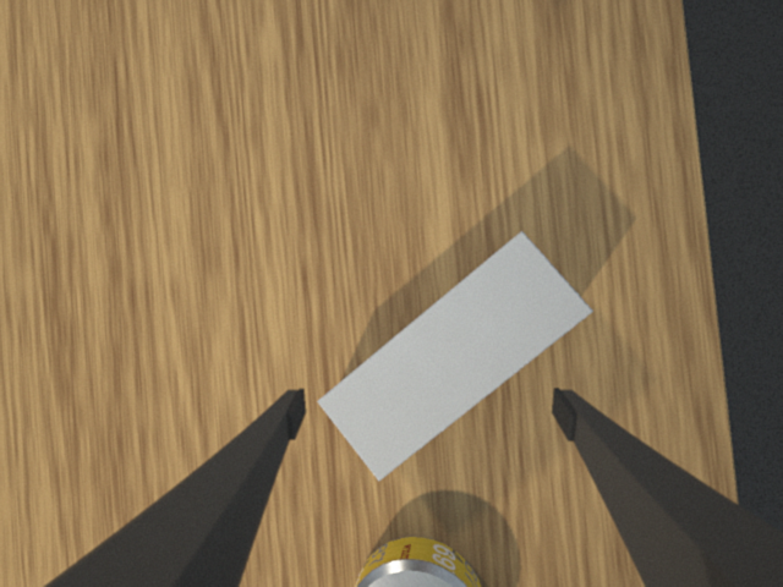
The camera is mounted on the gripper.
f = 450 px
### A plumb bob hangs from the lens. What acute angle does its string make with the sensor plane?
about 81°

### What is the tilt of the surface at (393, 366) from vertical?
about 90°

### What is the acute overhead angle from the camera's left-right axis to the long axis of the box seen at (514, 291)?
about 40°

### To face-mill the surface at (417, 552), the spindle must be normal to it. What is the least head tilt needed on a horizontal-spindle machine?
about 0°

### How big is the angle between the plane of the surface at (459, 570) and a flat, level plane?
about 89°

